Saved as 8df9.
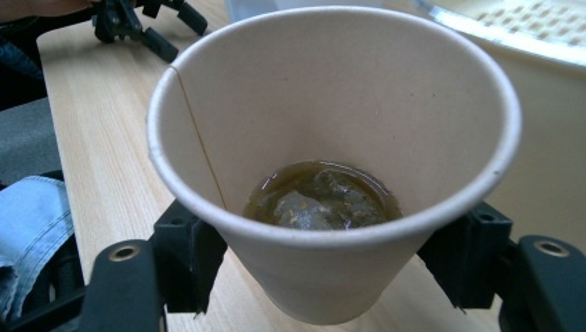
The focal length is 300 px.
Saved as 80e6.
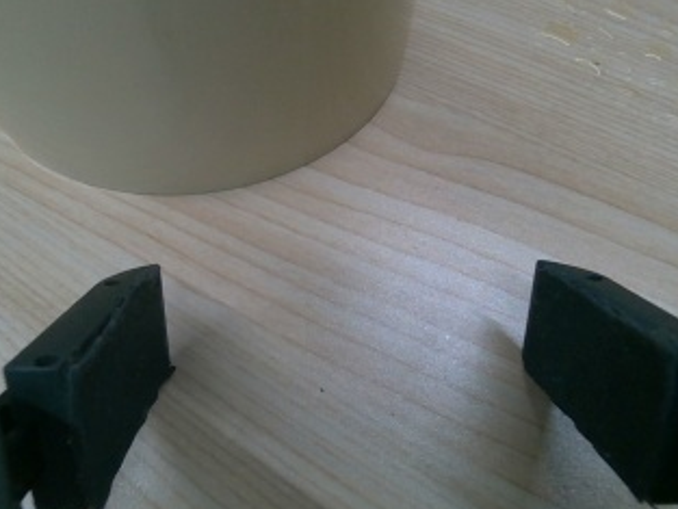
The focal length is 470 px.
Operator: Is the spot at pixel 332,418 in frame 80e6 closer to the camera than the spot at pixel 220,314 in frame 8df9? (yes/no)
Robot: yes
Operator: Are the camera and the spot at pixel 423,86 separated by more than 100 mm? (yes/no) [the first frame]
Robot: no
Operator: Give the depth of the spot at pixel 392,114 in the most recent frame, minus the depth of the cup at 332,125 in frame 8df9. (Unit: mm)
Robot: 26 mm
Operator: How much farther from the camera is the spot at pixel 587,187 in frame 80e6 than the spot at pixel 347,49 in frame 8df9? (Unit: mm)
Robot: 40 mm
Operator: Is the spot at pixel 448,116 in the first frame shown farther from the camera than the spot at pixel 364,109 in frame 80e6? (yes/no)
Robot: no
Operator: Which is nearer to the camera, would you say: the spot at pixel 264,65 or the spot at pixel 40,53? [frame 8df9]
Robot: the spot at pixel 264,65
